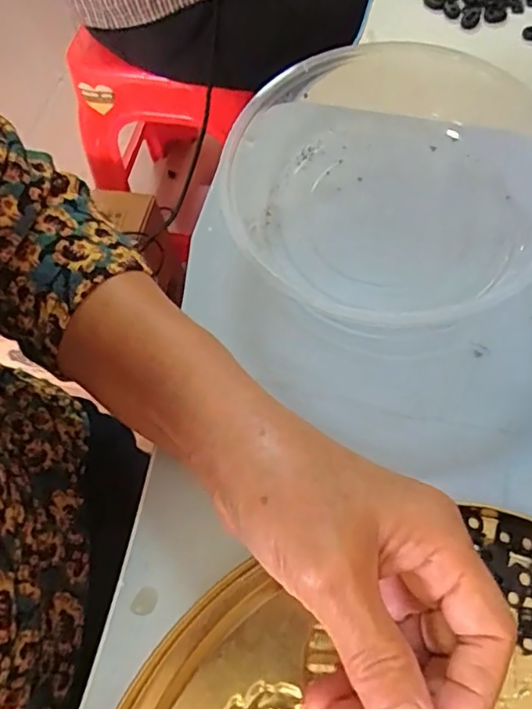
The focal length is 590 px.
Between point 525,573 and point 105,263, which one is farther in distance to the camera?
point 105,263

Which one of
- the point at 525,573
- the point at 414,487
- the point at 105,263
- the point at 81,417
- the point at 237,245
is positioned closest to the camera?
the point at 414,487

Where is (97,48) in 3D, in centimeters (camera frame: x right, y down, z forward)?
(-22.7, -41.6, 78.1)

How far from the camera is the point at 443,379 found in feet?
1.025

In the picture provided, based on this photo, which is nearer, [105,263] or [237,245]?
[105,263]

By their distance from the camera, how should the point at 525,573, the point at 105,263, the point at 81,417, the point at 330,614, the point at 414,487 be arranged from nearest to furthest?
1. the point at 330,614
2. the point at 414,487
3. the point at 525,573
4. the point at 105,263
5. the point at 81,417

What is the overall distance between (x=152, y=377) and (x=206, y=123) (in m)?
0.653

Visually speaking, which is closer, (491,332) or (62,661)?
(491,332)

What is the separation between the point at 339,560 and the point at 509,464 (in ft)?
0.437

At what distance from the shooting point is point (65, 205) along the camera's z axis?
0.319 metres

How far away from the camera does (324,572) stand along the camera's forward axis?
0.648 ft

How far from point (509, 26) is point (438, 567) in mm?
528

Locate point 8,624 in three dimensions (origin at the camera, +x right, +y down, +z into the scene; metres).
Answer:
(-0.130, 0.137, 0.318)

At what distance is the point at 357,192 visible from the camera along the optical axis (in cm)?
36.1

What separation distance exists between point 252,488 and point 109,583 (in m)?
0.322

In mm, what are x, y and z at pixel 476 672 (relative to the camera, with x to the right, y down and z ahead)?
(70, 105, 199)

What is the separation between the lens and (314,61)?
33.6cm

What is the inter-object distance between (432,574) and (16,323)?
9.48 inches

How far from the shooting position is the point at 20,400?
421 millimetres

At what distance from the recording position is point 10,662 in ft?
1.035

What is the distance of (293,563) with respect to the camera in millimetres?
203

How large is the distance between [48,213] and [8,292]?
46 millimetres

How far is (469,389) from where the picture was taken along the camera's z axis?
0.309 m
